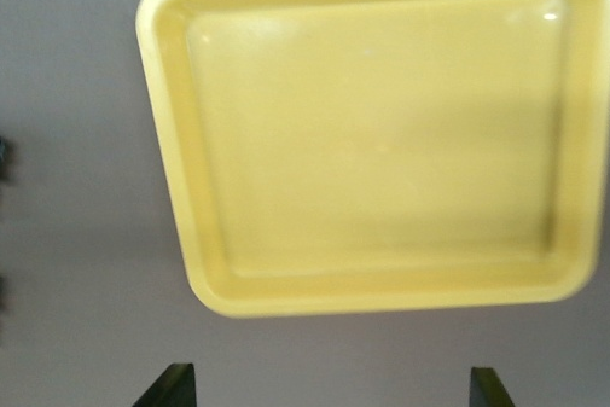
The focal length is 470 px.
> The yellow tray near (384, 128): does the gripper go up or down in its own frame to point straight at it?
up
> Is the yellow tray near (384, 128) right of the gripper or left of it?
right
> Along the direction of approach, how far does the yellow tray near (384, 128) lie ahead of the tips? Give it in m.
about 0.220 m
